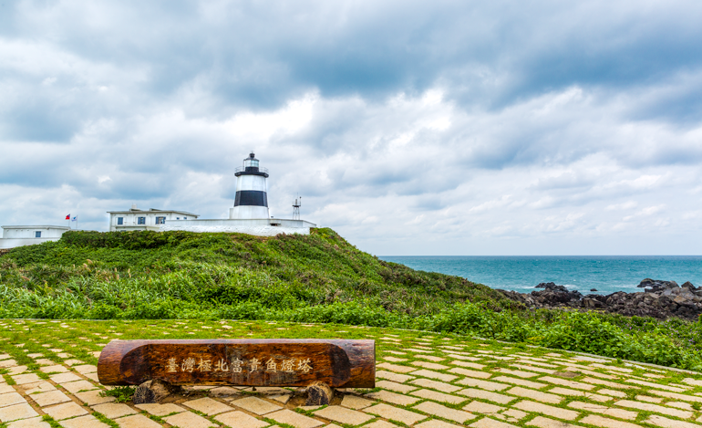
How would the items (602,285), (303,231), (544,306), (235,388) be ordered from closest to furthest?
(235,388), (544,306), (303,231), (602,285)

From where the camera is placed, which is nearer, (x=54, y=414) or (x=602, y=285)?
(x=54, y=414)

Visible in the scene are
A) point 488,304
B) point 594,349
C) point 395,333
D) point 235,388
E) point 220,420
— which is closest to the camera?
point 220,420

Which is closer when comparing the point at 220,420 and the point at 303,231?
the point at 220,420

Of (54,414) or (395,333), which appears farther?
(395,333)

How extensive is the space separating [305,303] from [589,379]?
686 cm

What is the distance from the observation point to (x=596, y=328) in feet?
19.2

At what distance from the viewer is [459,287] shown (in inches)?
888

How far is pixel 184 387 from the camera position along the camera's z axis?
12.6 ft

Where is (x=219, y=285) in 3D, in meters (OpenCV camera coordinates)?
(-3.29, 1.78, 11.00)

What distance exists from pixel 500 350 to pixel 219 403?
353 cm

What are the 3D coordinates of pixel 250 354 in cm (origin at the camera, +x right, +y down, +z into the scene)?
(-81, 112, 352)

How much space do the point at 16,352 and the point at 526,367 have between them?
5799 millimetres

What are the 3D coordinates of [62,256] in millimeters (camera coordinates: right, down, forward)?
(-15445, 2294, 23578)

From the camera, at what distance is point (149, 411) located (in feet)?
10.9

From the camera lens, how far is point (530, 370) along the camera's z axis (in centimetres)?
442

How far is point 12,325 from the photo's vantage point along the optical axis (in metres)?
7.40

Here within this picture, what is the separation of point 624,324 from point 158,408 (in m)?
9.78

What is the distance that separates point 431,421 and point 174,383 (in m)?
2.05

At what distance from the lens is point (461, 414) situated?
10.4 feet

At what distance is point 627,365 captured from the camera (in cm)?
490

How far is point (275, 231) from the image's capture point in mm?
28078

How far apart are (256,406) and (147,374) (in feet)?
3.12
